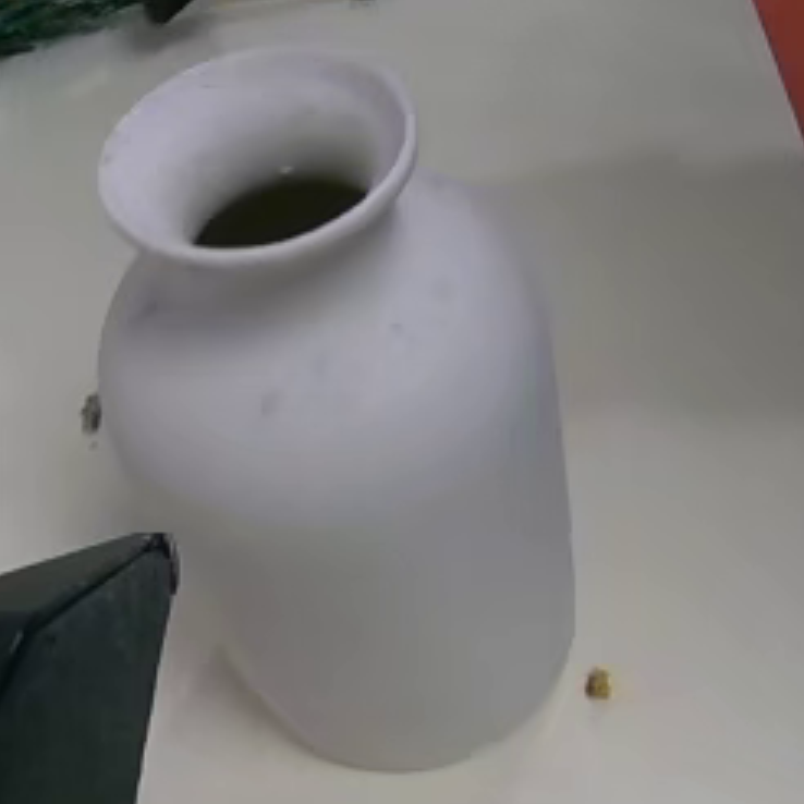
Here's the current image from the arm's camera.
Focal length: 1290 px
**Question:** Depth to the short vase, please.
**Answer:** 191 mm.

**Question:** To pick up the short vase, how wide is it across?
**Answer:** 71 mm.

